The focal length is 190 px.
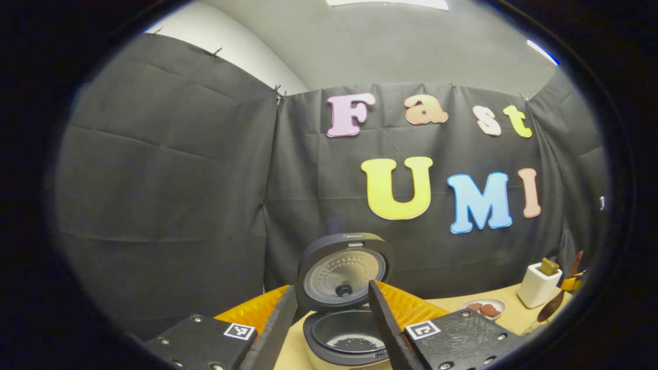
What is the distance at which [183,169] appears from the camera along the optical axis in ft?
1.907

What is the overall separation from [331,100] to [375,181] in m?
0.679

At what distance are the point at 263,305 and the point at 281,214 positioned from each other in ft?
2.824

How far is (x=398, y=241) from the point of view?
77.0 centimetres

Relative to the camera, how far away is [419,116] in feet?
2.947

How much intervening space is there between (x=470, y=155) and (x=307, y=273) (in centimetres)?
96.5

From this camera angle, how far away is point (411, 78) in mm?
2149

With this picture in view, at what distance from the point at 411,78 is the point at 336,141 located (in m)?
2.249

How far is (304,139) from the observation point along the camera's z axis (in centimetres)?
104.5

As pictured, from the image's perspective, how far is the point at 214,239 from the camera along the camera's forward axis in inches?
26.02

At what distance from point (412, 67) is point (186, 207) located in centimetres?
292.2

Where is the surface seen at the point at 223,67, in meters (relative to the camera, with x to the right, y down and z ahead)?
(-0.626, -0.797, 0.755)

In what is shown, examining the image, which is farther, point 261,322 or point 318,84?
point 318,84

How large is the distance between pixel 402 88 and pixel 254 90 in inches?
38.28

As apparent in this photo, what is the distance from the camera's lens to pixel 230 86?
82.5 cm

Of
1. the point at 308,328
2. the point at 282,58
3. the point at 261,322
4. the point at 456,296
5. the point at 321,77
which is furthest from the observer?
the point at 321,77

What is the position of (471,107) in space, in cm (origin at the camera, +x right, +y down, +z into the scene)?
(87.5, -55.6, 80.4)

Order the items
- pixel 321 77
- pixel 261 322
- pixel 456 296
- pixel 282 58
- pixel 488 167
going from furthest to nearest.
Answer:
pixel 321 77 → pixel 282 58 → pixel 488 167 → pixel 456 296 → pixel 261 322

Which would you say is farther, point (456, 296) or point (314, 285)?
point (456, 296)

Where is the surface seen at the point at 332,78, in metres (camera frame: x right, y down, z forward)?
(0.053, -1.940, 2.537)

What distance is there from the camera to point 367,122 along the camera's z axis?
98.3cm

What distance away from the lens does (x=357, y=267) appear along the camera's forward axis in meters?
0.401

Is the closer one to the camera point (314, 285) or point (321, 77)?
point (314, 285)
